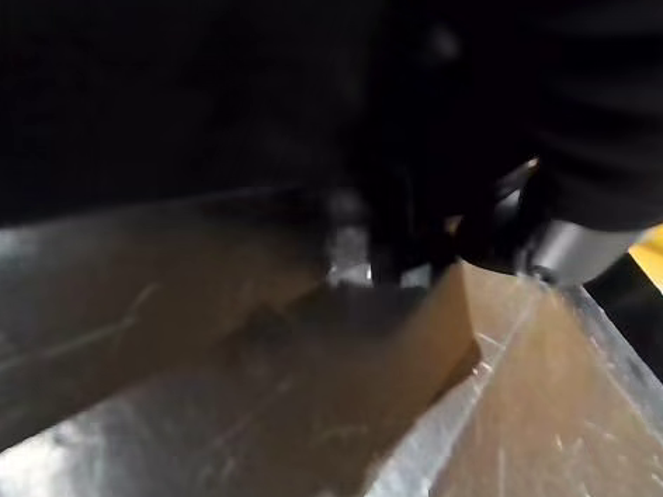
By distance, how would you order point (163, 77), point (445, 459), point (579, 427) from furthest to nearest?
point (579, 427)
point (445, 459)
point (163, 77)

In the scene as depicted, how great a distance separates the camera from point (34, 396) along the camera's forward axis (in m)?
0.051

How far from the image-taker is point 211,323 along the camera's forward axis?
0.068 metres

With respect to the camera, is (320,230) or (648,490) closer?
(320,230)

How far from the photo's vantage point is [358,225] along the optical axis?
9.4 centimetres

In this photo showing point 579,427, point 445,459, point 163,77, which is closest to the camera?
point 163,77

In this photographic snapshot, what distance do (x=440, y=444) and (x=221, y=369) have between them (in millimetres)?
52

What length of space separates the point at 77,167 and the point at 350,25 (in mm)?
44

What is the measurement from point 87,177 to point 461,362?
0.088 metres

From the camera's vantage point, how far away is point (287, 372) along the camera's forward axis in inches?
2.90

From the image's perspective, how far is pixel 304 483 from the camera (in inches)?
2.68

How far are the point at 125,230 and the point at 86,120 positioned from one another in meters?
0.017

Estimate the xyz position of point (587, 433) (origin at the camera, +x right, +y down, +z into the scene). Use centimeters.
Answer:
(7.5, 5.4, 12.7)

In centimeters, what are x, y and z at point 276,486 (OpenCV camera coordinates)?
(-0.9, 3.7, 6.5)

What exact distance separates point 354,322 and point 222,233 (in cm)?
3.3

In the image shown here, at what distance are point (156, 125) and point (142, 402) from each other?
40 mm

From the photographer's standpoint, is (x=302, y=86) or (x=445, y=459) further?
(x=445, y=459)

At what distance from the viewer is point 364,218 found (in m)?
0.095

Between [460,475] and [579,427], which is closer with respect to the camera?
[460,475]

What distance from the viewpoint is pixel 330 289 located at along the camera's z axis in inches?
3.40

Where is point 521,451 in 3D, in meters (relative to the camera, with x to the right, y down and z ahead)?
(0.047, 0.050, 0.106)

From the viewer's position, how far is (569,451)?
0.388 feet

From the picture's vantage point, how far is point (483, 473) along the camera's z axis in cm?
9.4
